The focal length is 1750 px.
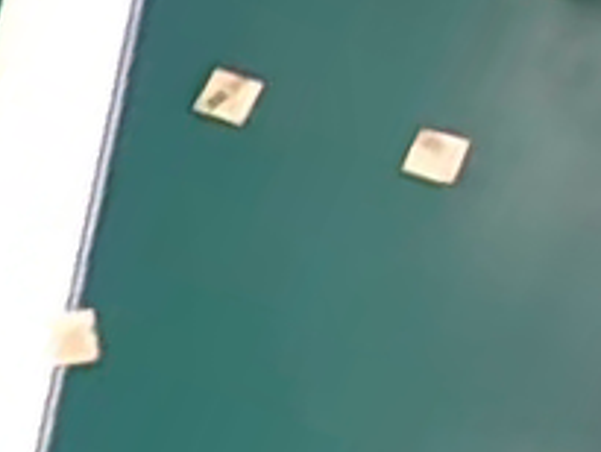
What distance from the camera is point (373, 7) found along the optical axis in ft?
1.788

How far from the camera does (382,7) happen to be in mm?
545

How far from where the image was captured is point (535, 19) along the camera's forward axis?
543mm

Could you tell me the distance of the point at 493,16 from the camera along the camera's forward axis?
545 millimetres

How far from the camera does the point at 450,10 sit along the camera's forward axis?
0.545 metres

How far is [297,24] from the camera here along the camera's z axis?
546mm

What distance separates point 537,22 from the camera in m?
0.543
